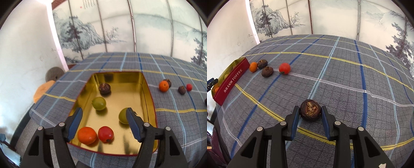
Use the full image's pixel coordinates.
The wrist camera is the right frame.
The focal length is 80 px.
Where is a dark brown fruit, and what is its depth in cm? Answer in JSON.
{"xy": [310, 111], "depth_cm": 10.2}
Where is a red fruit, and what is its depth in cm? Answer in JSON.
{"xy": [284, 68], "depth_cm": 18.5}
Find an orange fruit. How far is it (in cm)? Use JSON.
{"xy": [253, 67], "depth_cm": 21.9}
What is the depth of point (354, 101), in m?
0.13
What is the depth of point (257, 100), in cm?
15.4
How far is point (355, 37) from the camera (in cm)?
58.3
